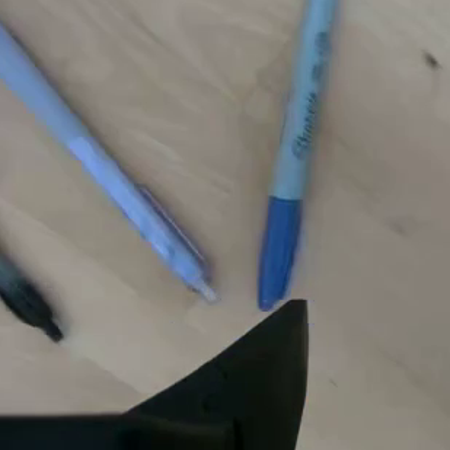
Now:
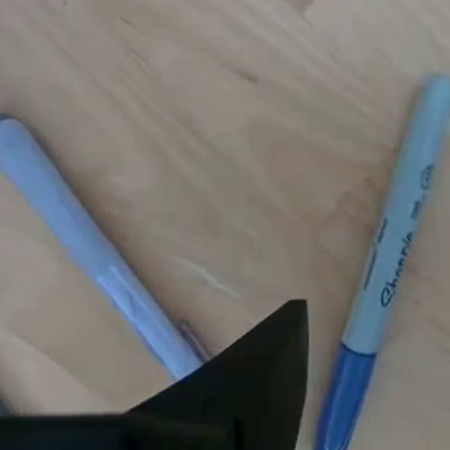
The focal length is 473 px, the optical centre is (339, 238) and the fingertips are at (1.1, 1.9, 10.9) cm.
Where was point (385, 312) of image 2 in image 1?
[301, 164]
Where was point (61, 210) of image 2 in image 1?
[38, 93]
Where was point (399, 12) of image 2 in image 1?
out of view
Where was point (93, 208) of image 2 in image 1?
[64, 93]
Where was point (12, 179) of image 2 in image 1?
out of view
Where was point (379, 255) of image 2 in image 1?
[290, 115]
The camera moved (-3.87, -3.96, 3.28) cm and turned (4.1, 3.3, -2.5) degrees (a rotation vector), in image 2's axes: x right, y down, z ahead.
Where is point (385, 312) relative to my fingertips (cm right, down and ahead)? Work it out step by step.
Match in image 1: (301, 164)
Lens distortion: small
Without the rotation = (301, 164) rotated by (-4.1, -3.3, 2.5) degrees = (276, 196)
Disparity in y = 196 - 312 = -116 px
Pixels from centre = 196 - 238 = -42 px
Depth = (focal length * move down - pixels from centre * move ahead) / disparity = (473 * (-3.96) - (-42) * 3.28) / (-116) = (-1873.08 - (-137.76)) / (-116) = -1735.32 / (-116) = 15.0 cm
Right of the camera = (x - centre x) * depth / focal length = (385 - 339) * 15.0 / 473 = 1.5 cm
Down from the camera = (y - centre y) * depth / focal length = (312 - 238) * 15.0 / 473 = 2.3 cm
From the fingertips = (right, down, depth) - fingertips = (1.5, 2.3, 15.0) - (1.1, 1.9, 10.9) = (0.4, 0.4, 4.1) cm
Between the fingers? no
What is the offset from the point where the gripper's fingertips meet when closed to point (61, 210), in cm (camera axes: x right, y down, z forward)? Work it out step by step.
Match in image 1: (38, 93)
Lens distortion: small
Without the rotation = (38, 93) rotated by (-4.1, -3.3, 2.5) degrees = (11, 111)
Disparity in y = 111 - 210 = -99 px
Pixels from centre = 111 - 238 = -127 px
Depth = (focal length * move down - pixels from centre * move ahead) / disparity = (473 * (-3.96) - (-127) * 3.28) / (-99) = (-1873.08 - (-416.56)) / (-99) = -1456.52 / (-99) = 14.7 cm
Right of the camera = (x - centre x) * depth / focal length = (61 - 339) * 14.7 / 473 = -8.6 cm
Down from the camera = (y - centre y) * depth / focal length = (210 - 238) * 14.7 / 473 = -0.9 cm
From the fingertips = (right, down, depth) - fingertips = (-8.6, -0.9, 14.7) - (1.1, 1.9, 10.9) = (-9.7, -2.8, 3.8) cm
Between the fingers? no
